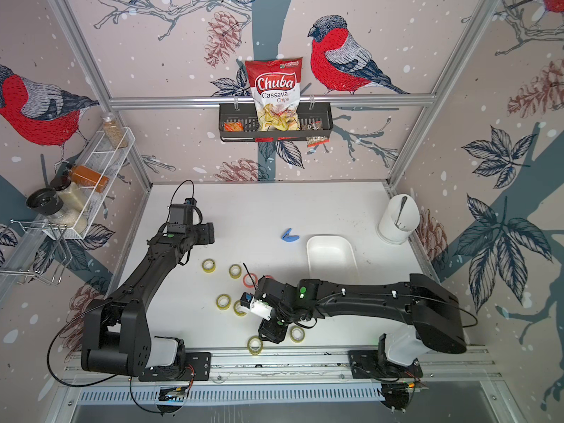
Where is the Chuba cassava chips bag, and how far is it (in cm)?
(275, 84), 81.7 cm
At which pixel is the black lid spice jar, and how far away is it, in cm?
(46, 201), 59.0 cm
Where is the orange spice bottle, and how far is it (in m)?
(87, 177), 0.731 m
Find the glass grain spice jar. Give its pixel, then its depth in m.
(115, 135), 0.866 m
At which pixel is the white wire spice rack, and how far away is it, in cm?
(96, 172), 74.9 cm
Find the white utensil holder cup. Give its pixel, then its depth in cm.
(399, 220), 97.6 cm
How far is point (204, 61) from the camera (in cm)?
86.8
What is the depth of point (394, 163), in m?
1.196
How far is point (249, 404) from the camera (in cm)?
69.3
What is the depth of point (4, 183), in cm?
59.7
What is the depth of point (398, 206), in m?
0.968
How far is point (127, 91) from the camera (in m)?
0.921
